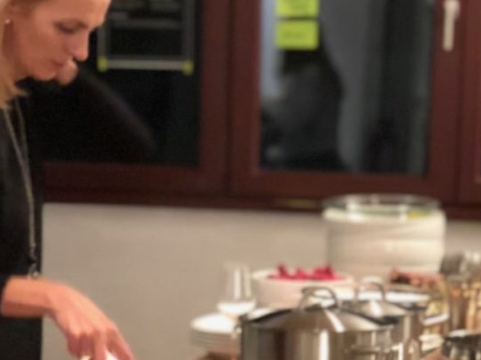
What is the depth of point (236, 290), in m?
3.781
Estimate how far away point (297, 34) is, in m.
5.109
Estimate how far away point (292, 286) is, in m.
3.592
